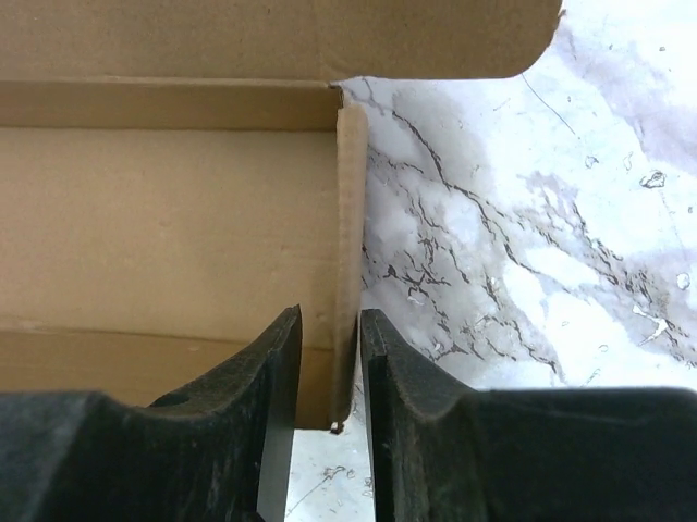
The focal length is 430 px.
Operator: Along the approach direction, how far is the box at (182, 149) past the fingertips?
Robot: Something like 3 in.
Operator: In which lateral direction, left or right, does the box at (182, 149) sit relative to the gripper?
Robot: Confirmed: left.
